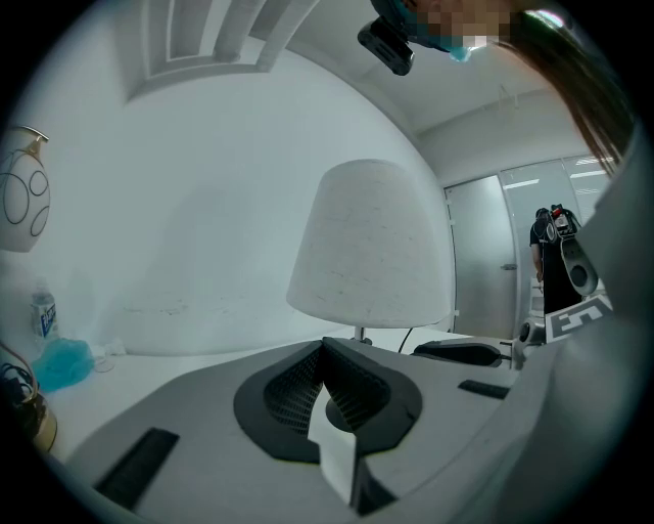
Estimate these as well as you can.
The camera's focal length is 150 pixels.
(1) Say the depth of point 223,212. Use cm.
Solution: I'd estimate 36.6 cm.
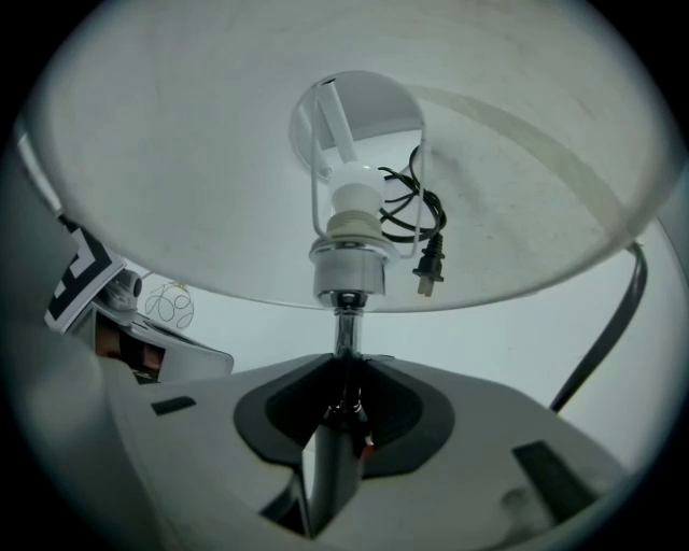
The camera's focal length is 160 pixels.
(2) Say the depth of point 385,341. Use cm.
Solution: I'd estimate 38.0 cm.
